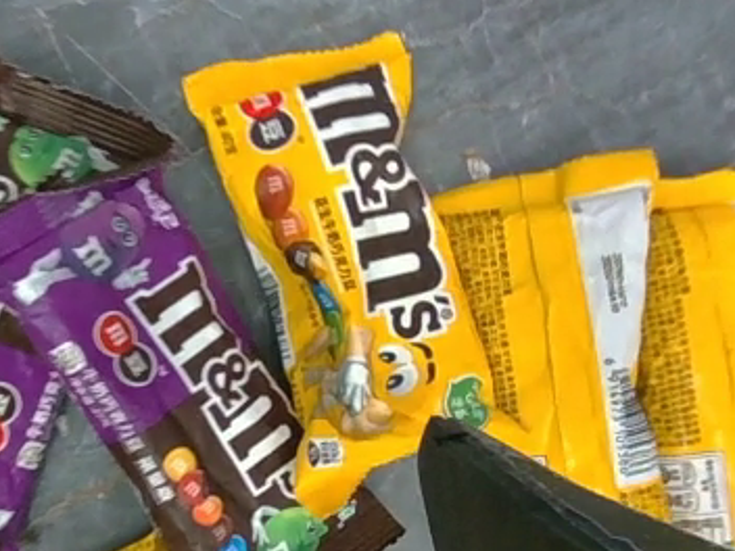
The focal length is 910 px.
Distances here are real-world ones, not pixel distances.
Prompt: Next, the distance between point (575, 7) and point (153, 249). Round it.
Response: Roughly 0.15 m.

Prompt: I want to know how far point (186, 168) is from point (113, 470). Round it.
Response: Roughly 0.09 m.

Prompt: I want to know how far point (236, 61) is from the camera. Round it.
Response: Roughly 0.27 m.

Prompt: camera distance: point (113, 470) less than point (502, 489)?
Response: No.

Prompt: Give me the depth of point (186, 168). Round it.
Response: Roughly 0.26 m.

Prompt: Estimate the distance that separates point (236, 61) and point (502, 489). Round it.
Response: Roughly 0.18 m.

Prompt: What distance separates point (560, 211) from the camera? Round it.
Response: Roughly 0.27 m.

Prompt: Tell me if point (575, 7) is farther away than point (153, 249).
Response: Yes.

